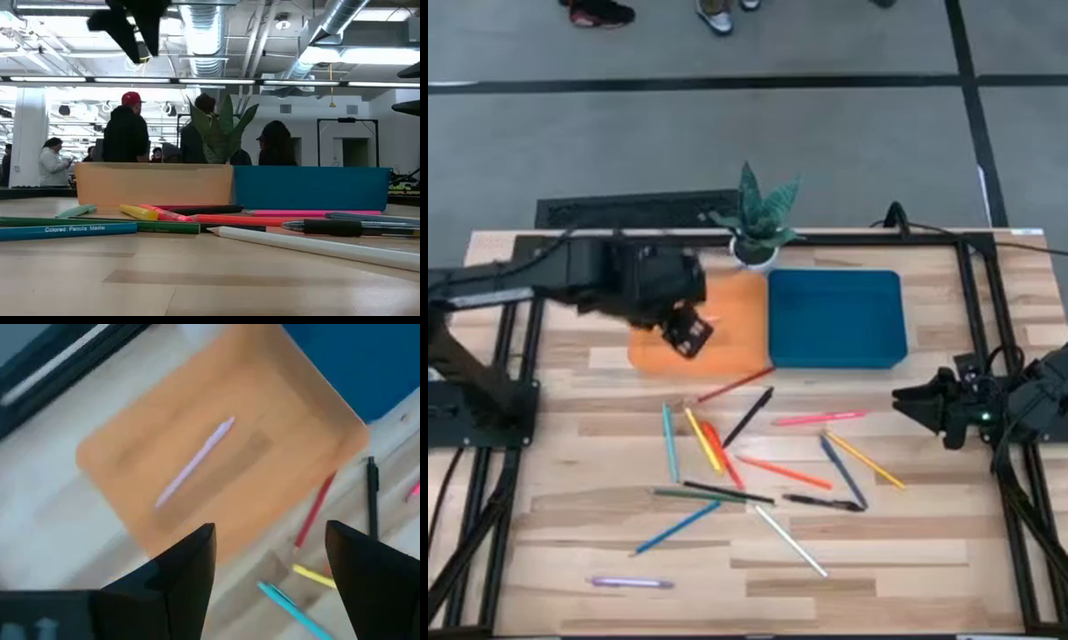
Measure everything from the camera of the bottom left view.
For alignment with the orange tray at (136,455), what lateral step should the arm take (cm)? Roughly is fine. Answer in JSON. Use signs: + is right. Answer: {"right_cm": -14}
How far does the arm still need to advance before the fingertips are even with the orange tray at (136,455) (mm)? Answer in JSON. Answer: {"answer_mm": 246}
